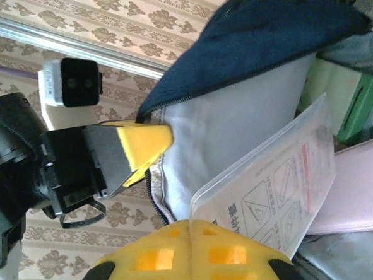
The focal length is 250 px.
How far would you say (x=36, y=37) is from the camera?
0.70m

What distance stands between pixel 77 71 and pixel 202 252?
0.20 m

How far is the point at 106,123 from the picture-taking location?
0.21 m

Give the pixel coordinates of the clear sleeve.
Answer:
(268, 182)

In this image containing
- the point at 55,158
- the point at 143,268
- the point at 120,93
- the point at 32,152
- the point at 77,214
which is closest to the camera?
the point at 143,268

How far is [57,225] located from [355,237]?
0.66 metres

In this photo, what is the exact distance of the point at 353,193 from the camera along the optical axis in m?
0.27

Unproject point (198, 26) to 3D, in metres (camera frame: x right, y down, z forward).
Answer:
(0.028, -0.281, 0.603)

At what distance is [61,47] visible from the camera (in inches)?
28.18

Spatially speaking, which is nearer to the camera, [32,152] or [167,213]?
[167,213]

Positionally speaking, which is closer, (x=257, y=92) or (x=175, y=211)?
(x=175, y=211)

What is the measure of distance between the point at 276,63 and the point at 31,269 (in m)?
0.73

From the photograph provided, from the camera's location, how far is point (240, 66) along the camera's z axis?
19.6 cm

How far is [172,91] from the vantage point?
0.596 ft

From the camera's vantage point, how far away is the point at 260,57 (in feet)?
0.68

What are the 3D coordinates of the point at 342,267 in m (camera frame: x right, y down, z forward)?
(0.170, 0.139, 0.266)

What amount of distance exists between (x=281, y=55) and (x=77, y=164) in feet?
0.65

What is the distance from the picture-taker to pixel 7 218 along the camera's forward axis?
0.24m
